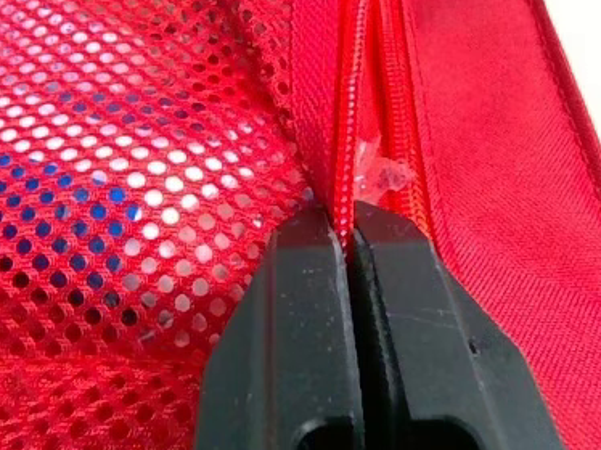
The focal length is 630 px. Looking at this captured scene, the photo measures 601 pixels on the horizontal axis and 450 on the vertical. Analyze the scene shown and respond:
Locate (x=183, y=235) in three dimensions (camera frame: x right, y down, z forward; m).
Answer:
(-0.018, 0.002, 0.099)

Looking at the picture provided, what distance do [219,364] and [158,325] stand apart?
0.036 m

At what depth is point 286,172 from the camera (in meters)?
0.102

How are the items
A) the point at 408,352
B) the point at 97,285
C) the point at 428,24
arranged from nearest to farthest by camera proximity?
the point at 408,352 → the point at 97,285 → the point at 428,24

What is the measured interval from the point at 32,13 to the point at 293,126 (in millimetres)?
68

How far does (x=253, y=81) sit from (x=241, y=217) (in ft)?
0.087

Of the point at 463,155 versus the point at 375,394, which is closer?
the point at 375,394

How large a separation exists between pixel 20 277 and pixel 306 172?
0.049 m

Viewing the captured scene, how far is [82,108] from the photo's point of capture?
0.116 m

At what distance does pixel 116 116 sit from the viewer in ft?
0.371

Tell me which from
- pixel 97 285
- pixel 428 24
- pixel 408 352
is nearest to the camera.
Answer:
pixel 408 352

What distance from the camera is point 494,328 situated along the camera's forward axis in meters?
0.067

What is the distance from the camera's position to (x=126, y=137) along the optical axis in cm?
11.0

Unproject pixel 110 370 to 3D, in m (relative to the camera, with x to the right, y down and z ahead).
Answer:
(-0.028, 0.021, 0.094)

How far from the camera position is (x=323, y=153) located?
0.319ft

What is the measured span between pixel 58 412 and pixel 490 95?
101mm

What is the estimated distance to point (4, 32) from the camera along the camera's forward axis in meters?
0.129

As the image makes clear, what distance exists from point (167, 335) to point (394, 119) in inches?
2.25

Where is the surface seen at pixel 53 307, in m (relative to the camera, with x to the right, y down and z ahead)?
(-0.038, 0.013, 0.098)

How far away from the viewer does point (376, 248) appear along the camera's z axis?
7.5cm

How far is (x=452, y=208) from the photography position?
119 millimetres

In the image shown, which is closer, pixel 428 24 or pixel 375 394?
pixel 375 394
